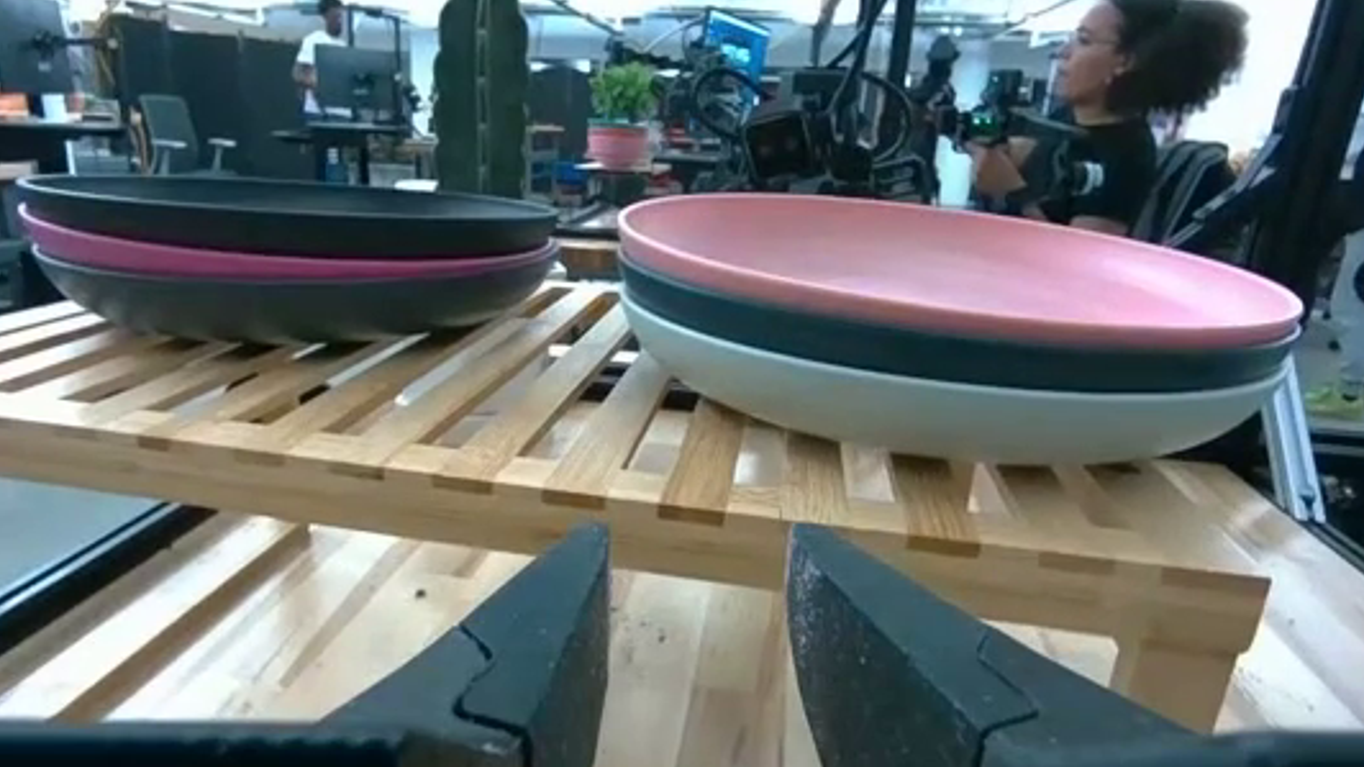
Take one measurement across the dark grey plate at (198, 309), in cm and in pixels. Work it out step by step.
True size ≈ 13.1 cm
Opposite edges: (67, 295), (515, 304)
Apparent size = √((515 - 67)² + (304 - 295)²) = 448 px
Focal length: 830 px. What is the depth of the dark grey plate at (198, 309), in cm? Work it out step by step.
Depth = focal length · true size / apparent size = 830 · 13.1 / 448 = 24.3 cm
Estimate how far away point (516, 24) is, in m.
0.601
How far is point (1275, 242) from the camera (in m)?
0.646
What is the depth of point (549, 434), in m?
0.229
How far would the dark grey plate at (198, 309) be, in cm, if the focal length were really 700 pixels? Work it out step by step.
Depth = focal length · true size / apparent size = 700 · 13.1 / 448 = 20.5 cm
